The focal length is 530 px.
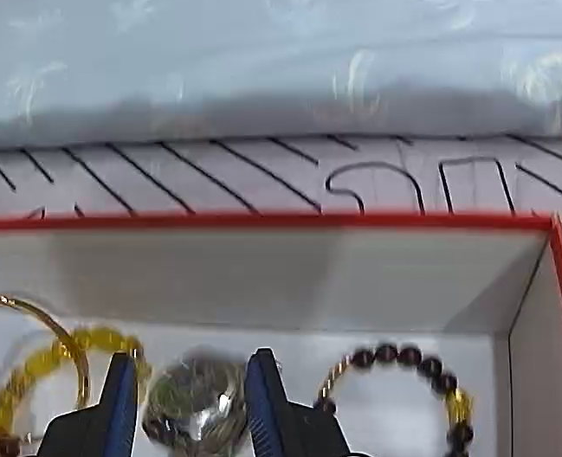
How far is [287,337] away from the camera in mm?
192

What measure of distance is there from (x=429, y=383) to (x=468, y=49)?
0.489 ft

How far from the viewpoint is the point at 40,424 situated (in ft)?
0.60

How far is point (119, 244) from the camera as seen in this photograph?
0.545 ft

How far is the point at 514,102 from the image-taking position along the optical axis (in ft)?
0.71

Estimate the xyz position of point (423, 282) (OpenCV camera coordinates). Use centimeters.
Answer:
(4.4, 1.6, 16.0)

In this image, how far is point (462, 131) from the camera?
0.23 metres

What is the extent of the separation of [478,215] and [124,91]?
18.5cm

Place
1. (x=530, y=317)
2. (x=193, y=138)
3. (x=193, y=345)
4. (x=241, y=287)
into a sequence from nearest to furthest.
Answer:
(x=530, y=317) < (x=241, y=287) < (x=193, y=345) < (x=193, y=138)

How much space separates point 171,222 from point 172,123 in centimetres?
10.7

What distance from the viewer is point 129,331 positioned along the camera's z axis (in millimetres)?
203

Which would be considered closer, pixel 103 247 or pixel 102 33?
pixel 103 247

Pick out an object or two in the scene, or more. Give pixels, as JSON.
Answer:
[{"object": "dark bead bracelet", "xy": [415, 376]}, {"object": "thin gold bangle", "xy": [61, 331]}, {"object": "silver watch", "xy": [198, 406]}]

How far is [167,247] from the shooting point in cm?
16.4

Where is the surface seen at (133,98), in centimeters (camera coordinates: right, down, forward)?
(-7.0, -6.4, 25.0)

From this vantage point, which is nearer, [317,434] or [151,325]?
[317,434]

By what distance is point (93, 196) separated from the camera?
0.26 m

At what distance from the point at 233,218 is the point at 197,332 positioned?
65 mm
